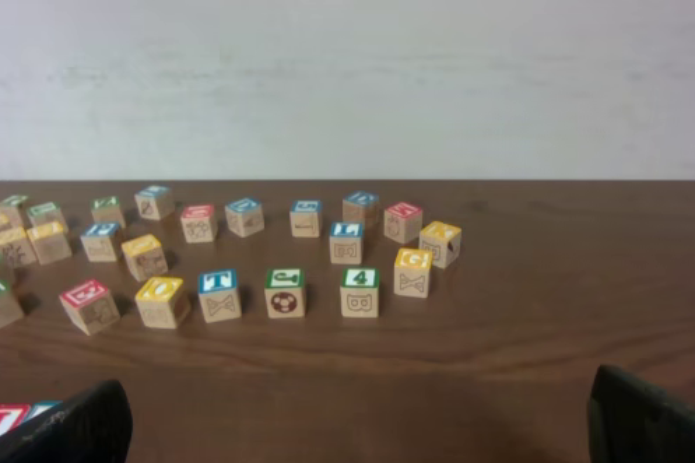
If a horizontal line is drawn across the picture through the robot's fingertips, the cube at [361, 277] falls above it.
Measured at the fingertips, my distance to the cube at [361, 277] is 278mm.
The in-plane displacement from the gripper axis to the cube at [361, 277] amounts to 8mm right and 104mm down.
